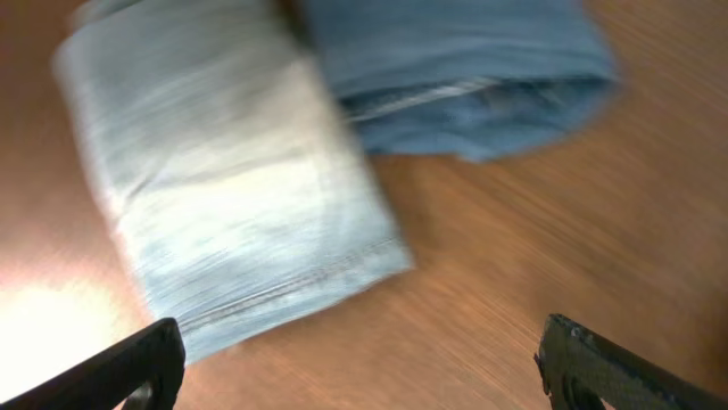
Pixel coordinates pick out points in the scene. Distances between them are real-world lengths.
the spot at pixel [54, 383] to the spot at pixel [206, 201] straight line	7.0 in
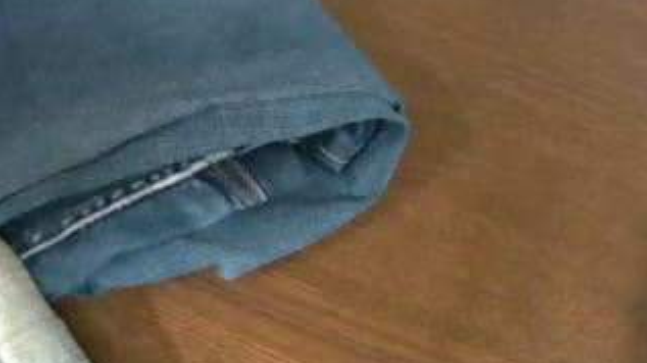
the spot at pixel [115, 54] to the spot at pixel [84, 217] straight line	2.9 in
